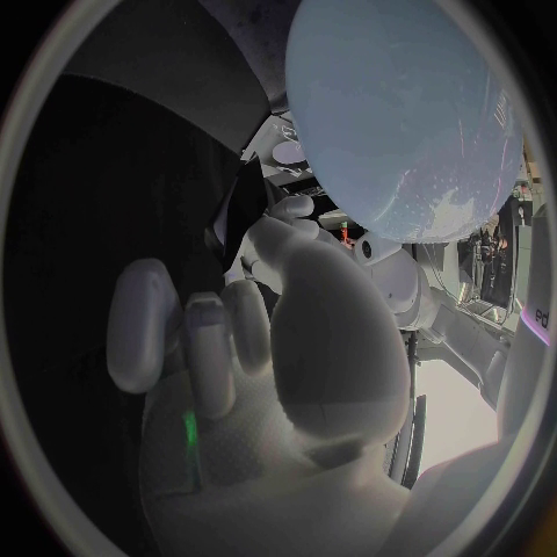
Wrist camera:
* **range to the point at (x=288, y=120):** 0.224 metres
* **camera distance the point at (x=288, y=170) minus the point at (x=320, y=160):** 0.300 metres
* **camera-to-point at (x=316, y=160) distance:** 0.095 metres
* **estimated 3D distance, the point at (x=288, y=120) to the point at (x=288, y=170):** 0.168 metres
